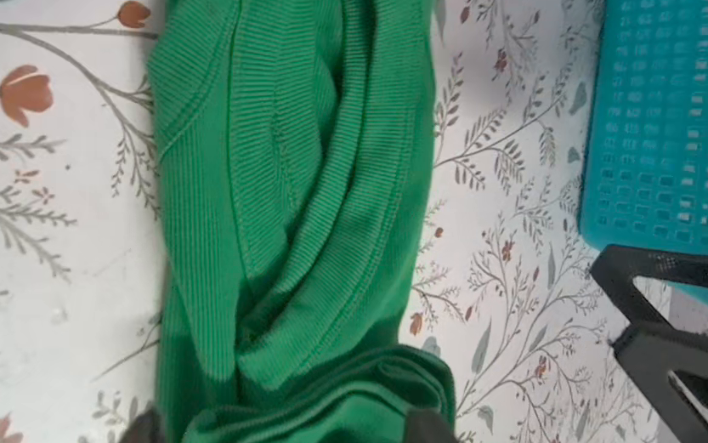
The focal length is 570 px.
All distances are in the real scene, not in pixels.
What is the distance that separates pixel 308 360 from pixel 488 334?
0.539 feet

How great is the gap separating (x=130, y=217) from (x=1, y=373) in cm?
5.4

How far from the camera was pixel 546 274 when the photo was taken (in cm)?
40.8

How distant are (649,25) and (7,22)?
0.400 meters

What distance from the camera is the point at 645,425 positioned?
602mm

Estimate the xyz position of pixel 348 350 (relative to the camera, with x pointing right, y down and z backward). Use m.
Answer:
(-0.004, 0.048, -0.248)

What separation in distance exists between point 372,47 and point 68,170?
0.123 m

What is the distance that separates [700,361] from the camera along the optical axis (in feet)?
0.664

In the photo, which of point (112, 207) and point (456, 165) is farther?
point (456, 165)

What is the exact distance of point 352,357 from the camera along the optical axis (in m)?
0.251

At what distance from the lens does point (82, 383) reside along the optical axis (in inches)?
7.19

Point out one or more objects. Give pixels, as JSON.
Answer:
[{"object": "teal mesh basket", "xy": [700, 54]}]

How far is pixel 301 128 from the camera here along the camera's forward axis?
0.217m

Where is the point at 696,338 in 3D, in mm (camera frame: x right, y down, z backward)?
(109, 33, -206)

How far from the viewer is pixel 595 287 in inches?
18.55

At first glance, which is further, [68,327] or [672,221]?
[672,221]

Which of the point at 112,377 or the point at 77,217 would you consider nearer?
the point at 77,217

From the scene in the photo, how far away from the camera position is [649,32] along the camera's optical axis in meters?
0.399
